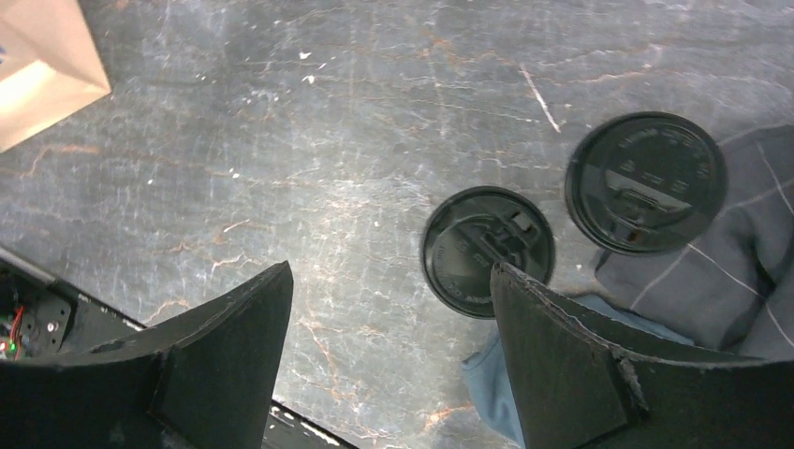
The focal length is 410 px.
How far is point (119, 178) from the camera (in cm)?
46.5
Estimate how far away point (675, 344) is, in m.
0.076
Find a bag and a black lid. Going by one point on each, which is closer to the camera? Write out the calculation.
Bag: at (53, 79), depth ~ 41.2 cm
Black lid: at (486, 229), depth ~ 25.7 cm
Compare the depths: 25.7 < 41.2
Answer: black lid
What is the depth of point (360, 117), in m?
0.396
